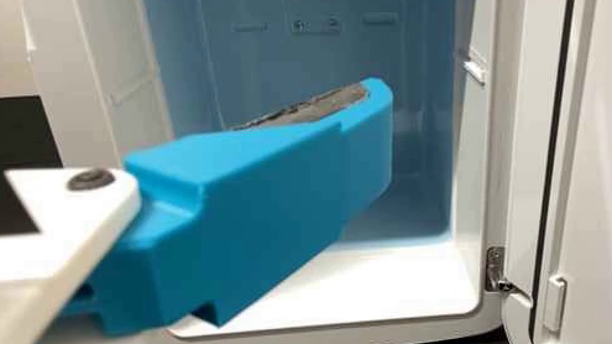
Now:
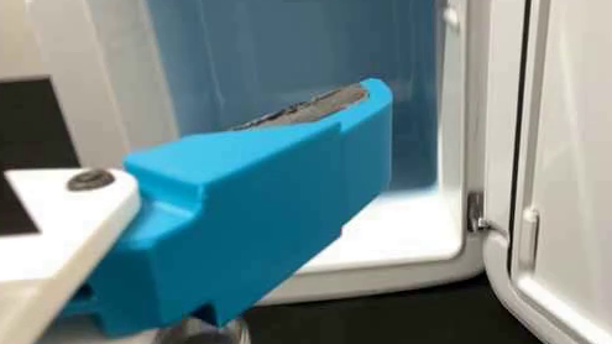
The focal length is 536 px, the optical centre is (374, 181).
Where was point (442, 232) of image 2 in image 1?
[456, 285]
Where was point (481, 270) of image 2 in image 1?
[500, 327]
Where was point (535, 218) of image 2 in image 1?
[563, 283]
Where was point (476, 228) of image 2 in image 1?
[495, 285]
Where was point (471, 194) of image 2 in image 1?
[491, 248]
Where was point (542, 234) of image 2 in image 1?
[569, 302]
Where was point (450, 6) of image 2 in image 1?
[473, 57]
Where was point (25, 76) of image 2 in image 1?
[16, 94]
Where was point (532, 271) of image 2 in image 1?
[557, 339]
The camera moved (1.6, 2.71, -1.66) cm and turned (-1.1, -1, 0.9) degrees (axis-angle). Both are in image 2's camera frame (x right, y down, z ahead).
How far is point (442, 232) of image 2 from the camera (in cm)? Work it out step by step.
In image 1: (456, 285)
Lens distortion: small
With the camera's turn undone = (456, 285) rotated by (1.1, 1, -0.9) degrees = (467, 273)
Shift in y = 273 - 232 = 41 px
Pixels from centre = 273 - 181 = 92 px
Depth = (focal length * move down - pixels from centre * move ahead) / shift = (536 * 2.71 - 92 * (-1.66)) / 41 = (1452.56 - (-152.72)) / 41 = 1605.28 / 41 = 39.2 cm
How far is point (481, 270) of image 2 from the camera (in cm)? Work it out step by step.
In image 1: (500, 327)
Lens distortion: small
With the camera's turn undone = (500, 327) rotated by (1.1, 1, -0.9) degrees = (511, 315)
Shift in y = 315 - 270 = 45 px
Pixels from centre = 315 - 181 = 134 px
Depth = (focal length * move down - pixels from centre * move ahead) / shift = (536 * 2.71 - 134 * (-1.66)) / 45 = (1452.56 - (-222.44)) / 45 = 1675 / 45 = 37.2 cm
